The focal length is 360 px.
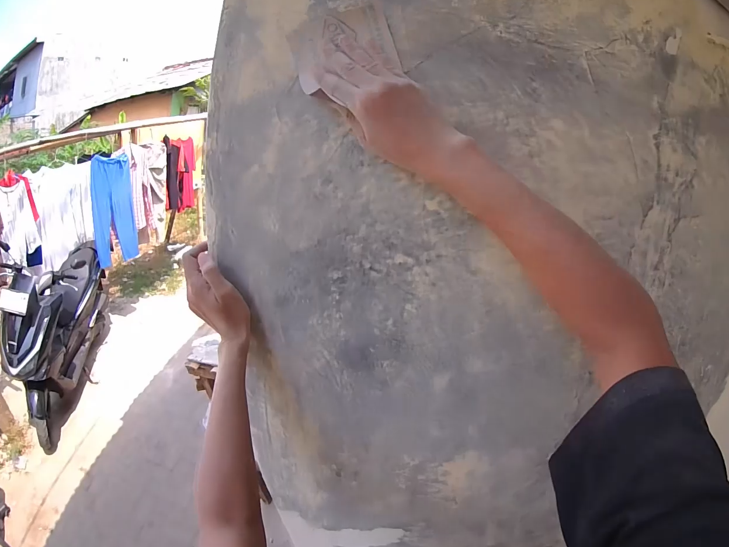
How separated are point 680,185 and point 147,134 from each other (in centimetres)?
348.0

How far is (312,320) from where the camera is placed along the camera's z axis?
16.80 inches

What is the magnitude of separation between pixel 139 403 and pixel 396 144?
2.492 m

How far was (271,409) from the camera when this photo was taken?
508 mm

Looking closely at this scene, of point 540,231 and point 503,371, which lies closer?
point 540,231

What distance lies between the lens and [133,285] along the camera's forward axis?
350.9 centimetres

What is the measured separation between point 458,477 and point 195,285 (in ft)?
1.609

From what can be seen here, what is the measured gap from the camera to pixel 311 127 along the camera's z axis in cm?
34.1

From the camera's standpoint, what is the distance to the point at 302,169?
35.8 cm

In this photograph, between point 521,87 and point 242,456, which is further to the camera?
point 242,456

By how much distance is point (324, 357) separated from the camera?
447mm

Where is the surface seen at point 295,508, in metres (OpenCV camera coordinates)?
(-0.172, 0.490, 0.638)

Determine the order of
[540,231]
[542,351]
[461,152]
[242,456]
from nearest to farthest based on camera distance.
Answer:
[540,231] < [461,152] < [242,456] < [542,351]

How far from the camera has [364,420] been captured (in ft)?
1.575

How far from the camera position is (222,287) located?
38.4cm

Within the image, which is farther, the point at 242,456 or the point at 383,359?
the point at 383,359

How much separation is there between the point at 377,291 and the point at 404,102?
0.205m

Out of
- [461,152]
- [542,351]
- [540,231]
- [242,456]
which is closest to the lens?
[540,231]

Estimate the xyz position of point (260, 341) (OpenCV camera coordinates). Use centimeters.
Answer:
(-13.9, 8.6, 45.4)

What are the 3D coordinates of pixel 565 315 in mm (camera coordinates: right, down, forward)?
(155, 33, 248)

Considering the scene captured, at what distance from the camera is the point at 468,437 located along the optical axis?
0.474 metres

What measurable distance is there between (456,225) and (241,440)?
32.6 centimetres

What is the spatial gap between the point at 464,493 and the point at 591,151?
57.4 centimetres
